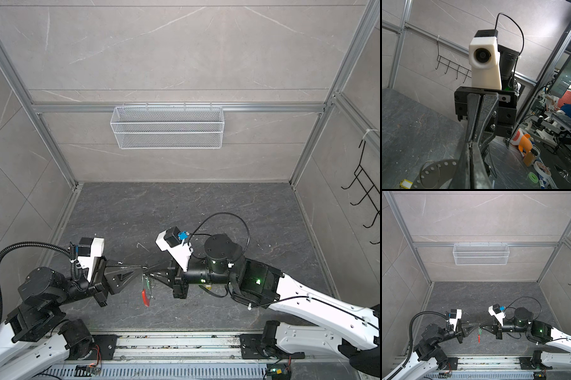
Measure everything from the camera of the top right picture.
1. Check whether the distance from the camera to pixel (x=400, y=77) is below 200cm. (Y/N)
Y.
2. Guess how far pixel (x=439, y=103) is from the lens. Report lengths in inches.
33.5
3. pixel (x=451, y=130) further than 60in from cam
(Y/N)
N.
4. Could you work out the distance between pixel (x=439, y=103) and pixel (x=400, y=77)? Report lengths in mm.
380
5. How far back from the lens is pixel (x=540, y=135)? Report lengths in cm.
120.2
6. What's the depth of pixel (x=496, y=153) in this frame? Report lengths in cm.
69.2
